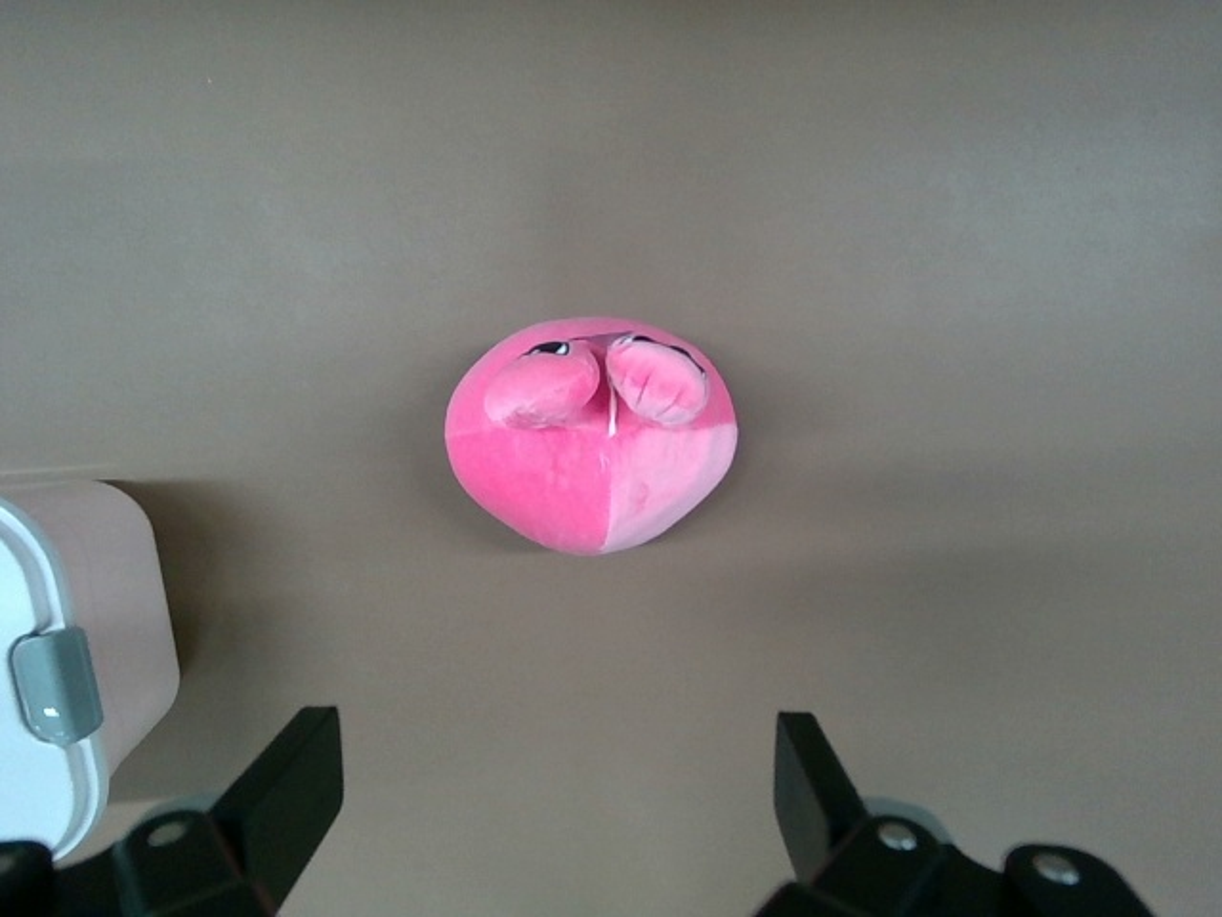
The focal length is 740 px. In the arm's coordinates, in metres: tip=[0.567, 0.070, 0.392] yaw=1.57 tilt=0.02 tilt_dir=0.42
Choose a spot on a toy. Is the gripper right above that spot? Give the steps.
Toy: pixel (592, 430)
Going straight down, the gripper lands at: (588, 506)
Error right in the image ≈ 0.004 m
Error up in the image ≈ 0.044 m
Image right, in the arm's axes = (cos(yaw), sin(yaw)) = (cos(1.57), sin(1.57)) = (0.001, 1.000)
Image up, in the arm's axes = (-sin(yaw), cos(yaw)) = (-1.000, 0.001)
Move = error right · image right + error up · image up = 0.004 · (0.001, 1.000) + 0.044 · (-1.000, 0.001) = (-0.044, 0.004) m
New position = tip + move = (0.567, 0.070) + (-0.044, 0.004) = (0.523, 0.074) m
Length of the move = √((-0.044)² + 0.004²) = 0.044 m
Lined up (within 0.02 m)? 0.044 ≥ 0.02, so no
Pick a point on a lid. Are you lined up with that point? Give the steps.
Lid: pixel (52, 763)
Going straight down, the gripper lands at: (588, 506)
Error right in the image ≈ -0.307 m
Error up in the image ≈ -0.142 m
Image right, in the arm's axes = (cos(yaw), sin(yaw)) = (cos(1.57), sin(1.57)) = (0.001, 1.000)
Image up, in the arm's axes = (-sin(yaw), cos(yaw)) = (-1.000, 0.001)
Move = error right · image right + error up · image up = -0.307 · (0.001, 1.000) + (-0.142) · (-1.000, 0.001) = (0.142, -0.307) m
New position = tip + move = (0.567, 0.070) + (0.142, -0.307) = (0.709, -0.237) m
Length of the move = √(0.142² + (-0.307)²) = 0.338 m
Lined up (within 0.02 m)? 0.338 ≥ 0.02, so no
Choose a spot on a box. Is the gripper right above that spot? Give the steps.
Box: pixel (86, 639)
Going straight down, the gripper lands at: (588, 506)
Error right in the image ≈ -0.299 m
Error up in the image ≈ -0.078 m
Image right, in the arm's axes = (cos(yaw), sin(yaw)) = (cos(1.57), sin(1.57)) = (0.001, 1.000)
Image up, in the arm's axes = (-sin(yaw), cos(yaw)) = (-1.000, 0.001)
Move = error right · image right + error up · image up = -0.299 · (0.001, 1.000) + (-0.078) · (-1.000, 0.001) = (0.078, -0.299) m
New position = tip + move = (0.567, 0.070) + (0.078, -0.299) = (0.645, -0.229) m
Length of the move = √(0.078² + (-0.299)²) = 0.309 m
Lined up (within 0.02 m)? 0.309 ≥ 0.02, so no
